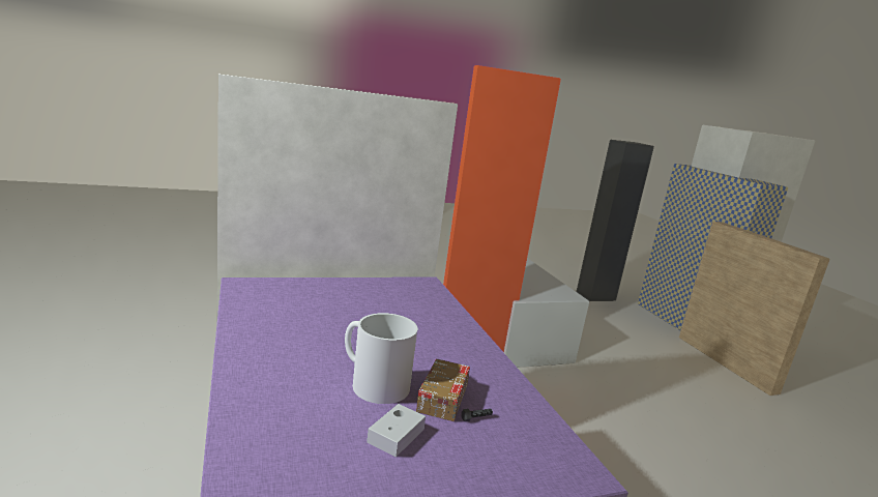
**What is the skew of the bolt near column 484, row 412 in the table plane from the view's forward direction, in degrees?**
65 degrees.

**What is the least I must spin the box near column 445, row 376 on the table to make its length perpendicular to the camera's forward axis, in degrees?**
76 degrees.

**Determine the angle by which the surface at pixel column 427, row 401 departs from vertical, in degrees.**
0 degrees.

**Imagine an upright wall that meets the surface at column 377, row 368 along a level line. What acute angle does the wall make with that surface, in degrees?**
0 degrees.

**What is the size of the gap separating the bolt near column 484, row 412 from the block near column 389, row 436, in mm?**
64 millimetres.

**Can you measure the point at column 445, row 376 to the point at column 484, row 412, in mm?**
80 millimetres.

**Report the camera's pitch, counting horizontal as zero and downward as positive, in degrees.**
17 degrees.

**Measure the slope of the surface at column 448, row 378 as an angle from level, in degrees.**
0 degrees.

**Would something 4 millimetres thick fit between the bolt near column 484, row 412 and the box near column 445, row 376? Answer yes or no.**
Yes.

